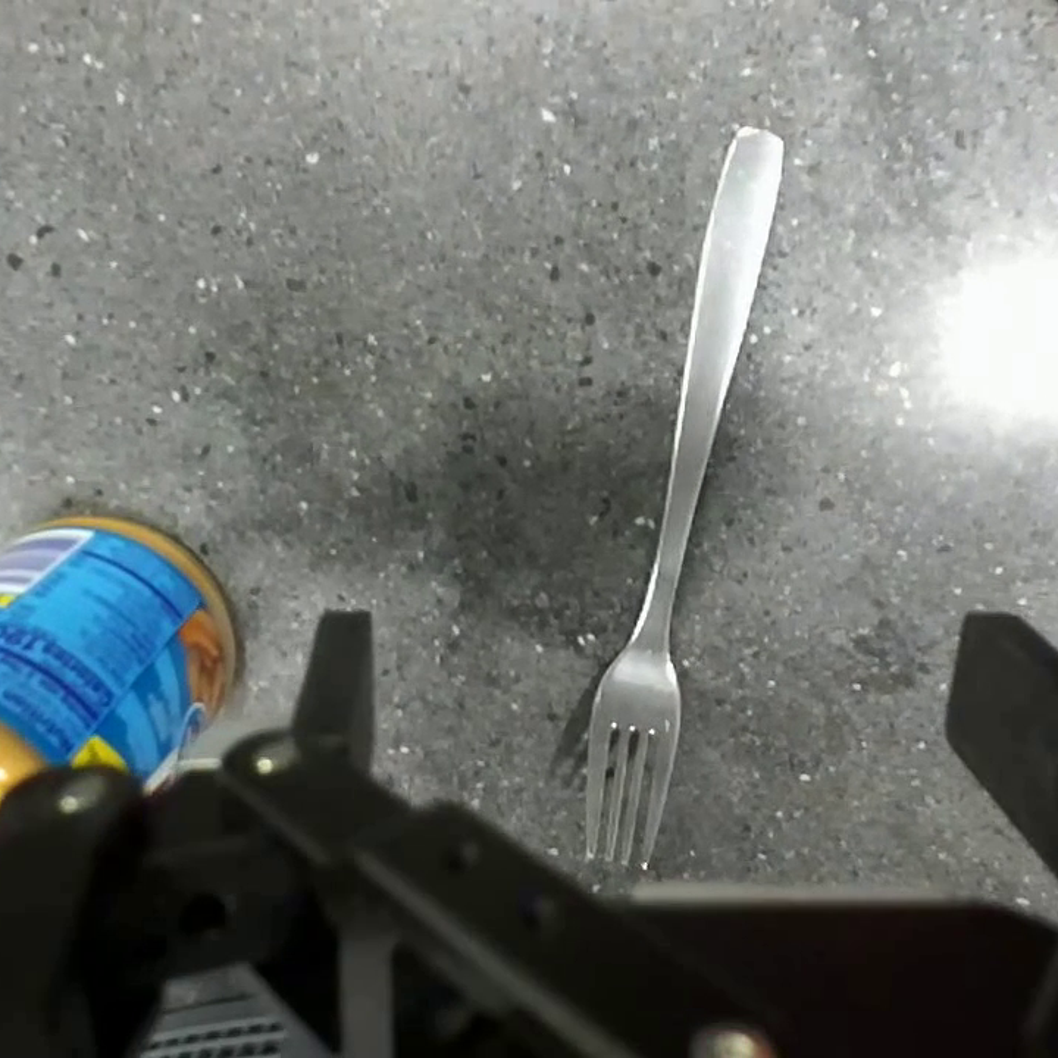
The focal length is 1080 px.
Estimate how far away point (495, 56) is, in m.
0.250
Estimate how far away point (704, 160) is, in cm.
25.1
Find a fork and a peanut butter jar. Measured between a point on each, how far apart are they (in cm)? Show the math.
Fork: pixel (703, 390), depth ~ 26.9 cm
Peanut butter jar: pixel (50, 647), depth ~ 24.0 cm
Gap across the image ~ 16.4 cm
Depth gap = 26.9 - 24.0 = 2.9 cm
Straight-line distance = sqrt(gap across the image**2 + depth gap**2) = sqrt(16.4**2 + 2.9**2) = 16.7 cm
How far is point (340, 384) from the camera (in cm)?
28.2
